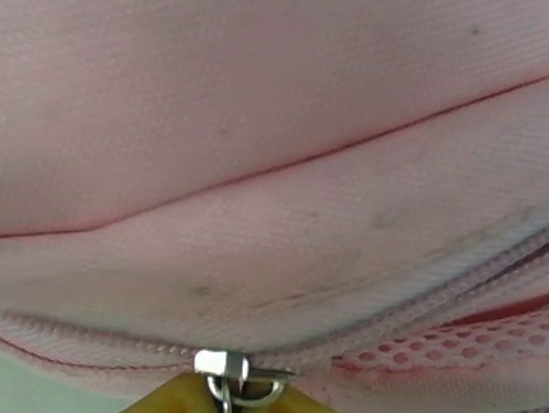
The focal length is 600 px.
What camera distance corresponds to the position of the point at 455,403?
11.3 cm

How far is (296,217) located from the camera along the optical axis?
8.7 cm

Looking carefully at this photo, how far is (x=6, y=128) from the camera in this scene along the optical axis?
0.079 m

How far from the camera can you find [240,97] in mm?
83

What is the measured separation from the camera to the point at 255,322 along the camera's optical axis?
0.091 meters

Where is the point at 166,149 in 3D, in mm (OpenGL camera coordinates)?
(-15, 8, -84)

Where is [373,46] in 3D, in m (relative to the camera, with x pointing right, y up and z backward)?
(0.014, 0.023, -0.085)

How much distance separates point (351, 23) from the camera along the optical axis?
3.27 inches

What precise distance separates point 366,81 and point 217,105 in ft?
0.071

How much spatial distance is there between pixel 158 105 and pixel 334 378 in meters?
0.060

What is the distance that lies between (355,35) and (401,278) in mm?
36

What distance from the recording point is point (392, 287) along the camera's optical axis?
92 mm

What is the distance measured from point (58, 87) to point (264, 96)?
2.8 centimetres

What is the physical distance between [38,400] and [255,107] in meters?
0.102

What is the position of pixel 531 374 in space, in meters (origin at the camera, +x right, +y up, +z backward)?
(0.046, -0.030, -0.111)

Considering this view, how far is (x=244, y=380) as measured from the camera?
0.087 m

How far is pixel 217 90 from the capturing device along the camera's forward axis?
0.270 ft
